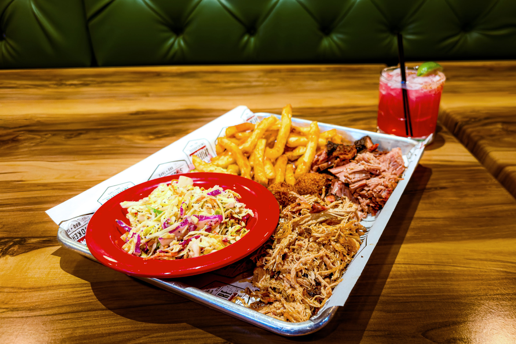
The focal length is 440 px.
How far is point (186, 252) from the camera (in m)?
0.390
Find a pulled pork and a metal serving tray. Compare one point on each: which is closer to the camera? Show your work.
Pulled pork: pixel (305, 258), depth ≈ 38.6 cm
Metal serving tray: pixel (349, 279), depth ≈ 34.7 cm
Comparison: 34.7 < 38.6
Closer: metal serving tray
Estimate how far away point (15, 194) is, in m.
0.524
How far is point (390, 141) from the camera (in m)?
0.564
